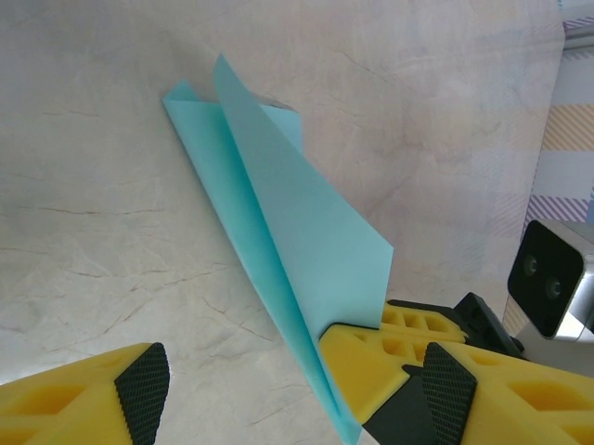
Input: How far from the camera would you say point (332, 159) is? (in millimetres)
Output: 225 mm
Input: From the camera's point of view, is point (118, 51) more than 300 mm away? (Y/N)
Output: N
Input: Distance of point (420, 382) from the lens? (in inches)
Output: 5.6 in
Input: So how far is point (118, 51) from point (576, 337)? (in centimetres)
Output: 20.6 cm
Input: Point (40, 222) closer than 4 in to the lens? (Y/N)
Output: N
